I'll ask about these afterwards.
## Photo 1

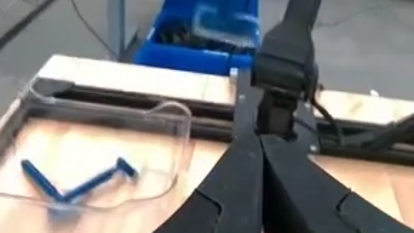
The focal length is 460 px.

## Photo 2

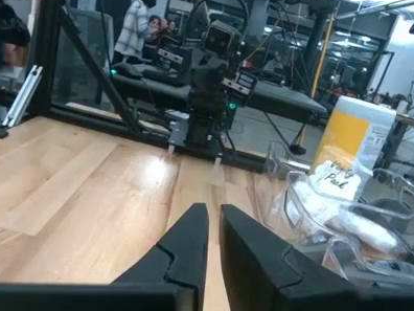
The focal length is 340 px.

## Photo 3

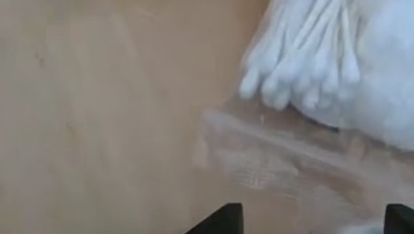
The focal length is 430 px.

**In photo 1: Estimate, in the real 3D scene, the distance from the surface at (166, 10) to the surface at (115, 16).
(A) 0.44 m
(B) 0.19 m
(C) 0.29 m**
(C) 0.29 m

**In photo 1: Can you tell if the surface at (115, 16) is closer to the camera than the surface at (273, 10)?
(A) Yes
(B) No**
(A) Yes

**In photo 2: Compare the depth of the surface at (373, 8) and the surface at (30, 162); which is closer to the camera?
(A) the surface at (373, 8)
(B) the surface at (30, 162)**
(B) the surface at (30, 162)

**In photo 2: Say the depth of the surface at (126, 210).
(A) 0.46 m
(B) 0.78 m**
(A) 0.46 m

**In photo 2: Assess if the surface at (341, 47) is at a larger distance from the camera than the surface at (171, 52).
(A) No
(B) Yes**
(B) Yes

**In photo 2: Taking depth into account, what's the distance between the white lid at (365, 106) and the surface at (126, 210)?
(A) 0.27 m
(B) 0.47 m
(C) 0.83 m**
(B) 0.47 m

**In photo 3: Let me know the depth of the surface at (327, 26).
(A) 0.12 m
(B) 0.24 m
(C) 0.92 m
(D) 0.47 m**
(A) 0.12 m

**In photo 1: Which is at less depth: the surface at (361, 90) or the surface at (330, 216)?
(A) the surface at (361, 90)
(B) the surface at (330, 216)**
(B) the surface at (330, 216)

